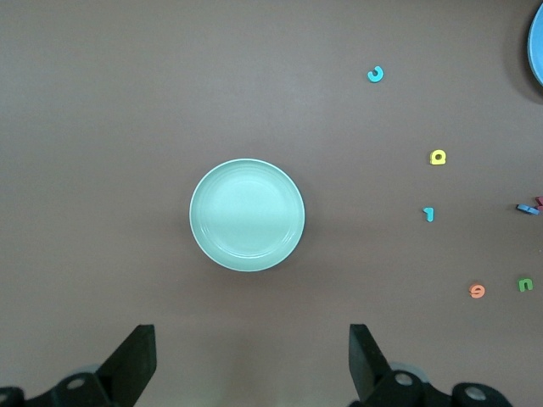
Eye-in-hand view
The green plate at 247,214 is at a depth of 23.0 inches.
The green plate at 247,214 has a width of 7.8 inches.
